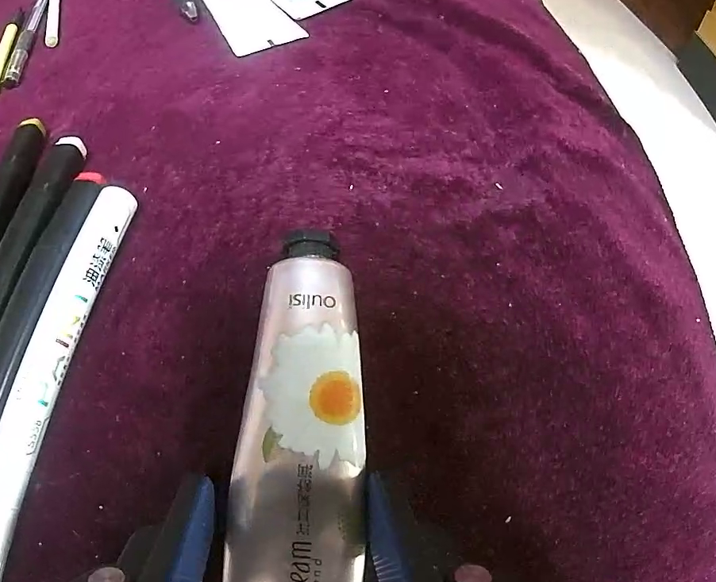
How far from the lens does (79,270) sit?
0.141m

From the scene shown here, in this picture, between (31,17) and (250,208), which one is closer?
(250,208)

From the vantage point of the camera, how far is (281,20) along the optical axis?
23.1 cm

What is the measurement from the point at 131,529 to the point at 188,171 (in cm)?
13.2

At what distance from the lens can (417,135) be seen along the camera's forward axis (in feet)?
0.623

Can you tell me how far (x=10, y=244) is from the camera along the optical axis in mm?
146

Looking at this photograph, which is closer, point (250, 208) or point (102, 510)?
point (102, 510)

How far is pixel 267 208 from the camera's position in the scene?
0.170 metres

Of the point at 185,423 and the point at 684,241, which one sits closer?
the point at 185,423

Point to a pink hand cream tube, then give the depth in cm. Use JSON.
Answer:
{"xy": [312, 395], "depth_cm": 11.8}

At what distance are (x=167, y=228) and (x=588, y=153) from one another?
168 mm

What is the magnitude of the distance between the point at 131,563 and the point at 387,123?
0.177 meters

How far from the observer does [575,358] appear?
0.467 feet

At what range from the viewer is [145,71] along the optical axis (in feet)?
0.711

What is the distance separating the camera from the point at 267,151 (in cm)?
18.4

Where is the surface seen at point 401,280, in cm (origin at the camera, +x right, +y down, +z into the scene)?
(1.4, -0.3, 15.6)

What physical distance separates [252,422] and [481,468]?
64 mm

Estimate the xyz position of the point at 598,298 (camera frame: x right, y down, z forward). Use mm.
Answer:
(81, 0, 151)
